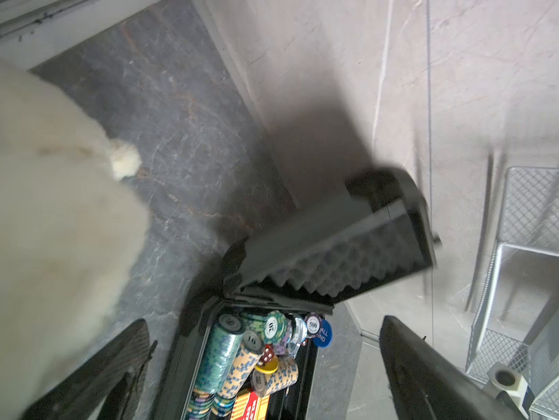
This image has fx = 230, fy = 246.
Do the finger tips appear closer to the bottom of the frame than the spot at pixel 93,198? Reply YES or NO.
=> YES
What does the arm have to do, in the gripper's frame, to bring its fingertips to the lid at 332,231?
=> 6.7cm right, then 3.9cm down, then 13.2cm forward
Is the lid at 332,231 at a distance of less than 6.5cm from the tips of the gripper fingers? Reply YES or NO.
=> NO
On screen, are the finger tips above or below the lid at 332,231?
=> below
